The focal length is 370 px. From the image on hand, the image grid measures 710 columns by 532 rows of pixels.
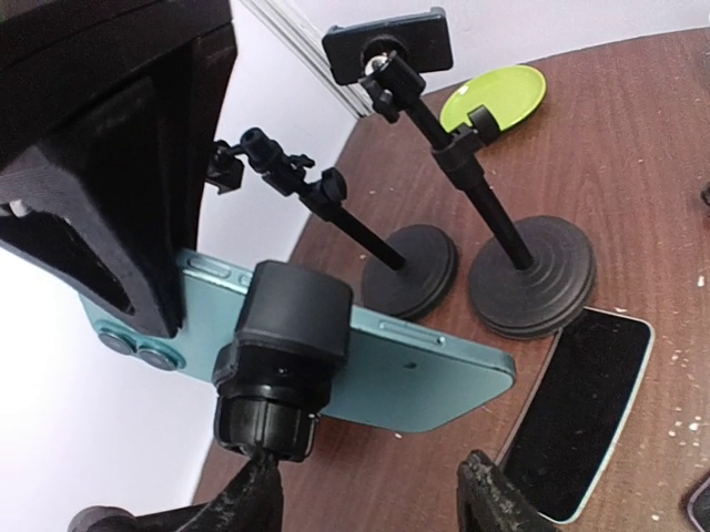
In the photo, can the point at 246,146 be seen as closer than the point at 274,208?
Yes

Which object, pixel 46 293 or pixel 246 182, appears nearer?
pixel 46 293

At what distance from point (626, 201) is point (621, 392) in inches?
6.60

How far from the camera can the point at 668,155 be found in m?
0.251

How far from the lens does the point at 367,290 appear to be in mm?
393

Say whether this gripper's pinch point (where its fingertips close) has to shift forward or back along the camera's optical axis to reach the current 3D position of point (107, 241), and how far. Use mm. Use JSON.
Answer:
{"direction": "back", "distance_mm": 41}

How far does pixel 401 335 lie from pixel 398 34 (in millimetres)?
168

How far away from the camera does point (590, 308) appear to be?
241 mm

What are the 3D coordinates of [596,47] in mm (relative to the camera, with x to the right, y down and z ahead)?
(315, -314, 374)

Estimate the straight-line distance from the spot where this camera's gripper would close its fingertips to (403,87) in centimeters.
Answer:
16.9

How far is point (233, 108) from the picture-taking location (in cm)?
53.0

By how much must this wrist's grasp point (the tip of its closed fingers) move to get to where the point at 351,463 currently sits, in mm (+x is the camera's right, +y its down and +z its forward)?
(-14, 118, 220)

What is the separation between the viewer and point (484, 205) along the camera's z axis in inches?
9.14

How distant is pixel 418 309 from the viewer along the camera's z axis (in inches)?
13.52

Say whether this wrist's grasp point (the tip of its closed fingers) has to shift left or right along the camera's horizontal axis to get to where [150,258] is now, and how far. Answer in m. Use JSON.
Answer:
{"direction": "left", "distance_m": 0.044}

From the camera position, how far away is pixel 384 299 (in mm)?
369

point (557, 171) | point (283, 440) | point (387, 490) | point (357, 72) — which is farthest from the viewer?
point (557, 171)

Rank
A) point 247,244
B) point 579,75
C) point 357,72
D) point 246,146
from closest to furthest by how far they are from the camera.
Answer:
point 357,72, point 246,146, point 579,75, point 247,244

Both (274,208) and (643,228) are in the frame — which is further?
(274,208)

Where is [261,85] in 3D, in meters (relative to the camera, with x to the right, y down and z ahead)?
(-0.178, -0.329, 0.567)

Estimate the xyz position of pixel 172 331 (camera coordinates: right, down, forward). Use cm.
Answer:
(-5.3, 1.5, 9.4)

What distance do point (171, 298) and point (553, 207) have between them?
329 mm

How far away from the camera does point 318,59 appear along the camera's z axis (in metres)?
0.627

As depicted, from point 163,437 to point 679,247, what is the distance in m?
0.620

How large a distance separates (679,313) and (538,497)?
0.161 meters

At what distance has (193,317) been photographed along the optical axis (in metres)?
0.095

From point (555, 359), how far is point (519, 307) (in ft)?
0.159
